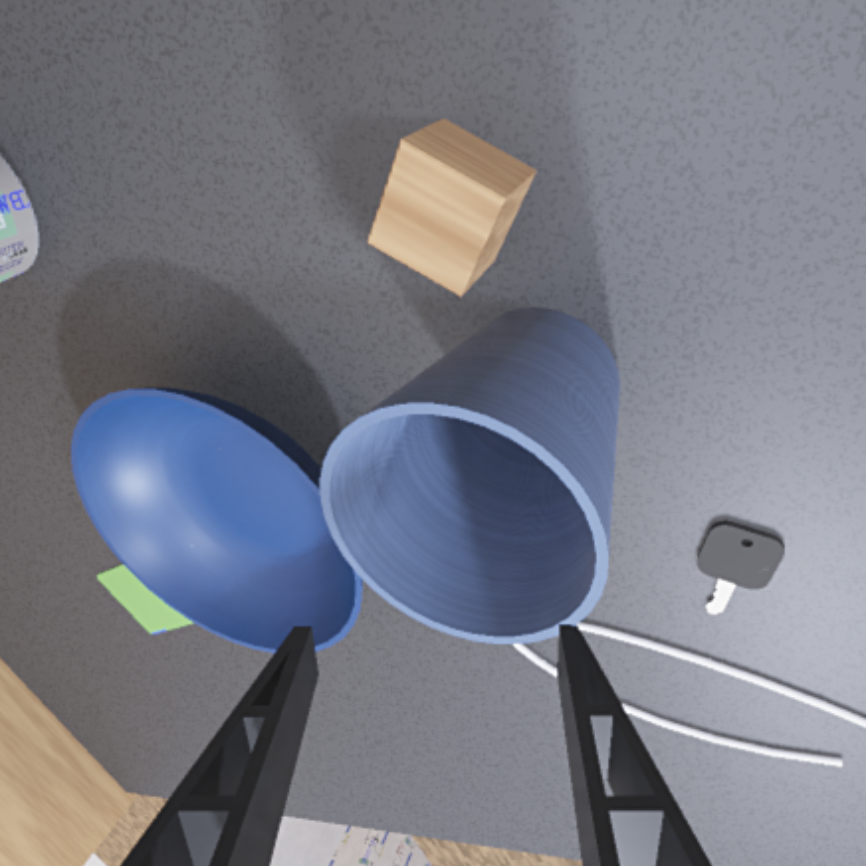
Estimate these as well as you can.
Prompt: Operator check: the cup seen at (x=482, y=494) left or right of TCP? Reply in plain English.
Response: In this image, the cup seen at (x=482, y=494) sits on the gripper's right.

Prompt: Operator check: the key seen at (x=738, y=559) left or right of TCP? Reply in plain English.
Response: In this image, the key seen at (x=738, y=559) sits on the gripper's right.

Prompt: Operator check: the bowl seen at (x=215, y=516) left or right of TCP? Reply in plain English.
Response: In this image, the bowl seen at (x=215, y=516) sits on the gripper's left.

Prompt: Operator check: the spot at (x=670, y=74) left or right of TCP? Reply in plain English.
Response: In this image, the spot at (x=670, y=74) sits on the gripper's right.

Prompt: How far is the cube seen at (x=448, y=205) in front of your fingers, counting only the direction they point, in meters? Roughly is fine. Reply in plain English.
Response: Moving straight along its axis, the tool tip reaches the level of the cube seen at (x=448, y=205) after 0.09 m.

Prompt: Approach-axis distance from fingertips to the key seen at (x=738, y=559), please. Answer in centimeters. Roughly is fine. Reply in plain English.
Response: In the pointing direction, the distance still to close between the jaws and the key seen at (x=738, y=559) is 11 cm.

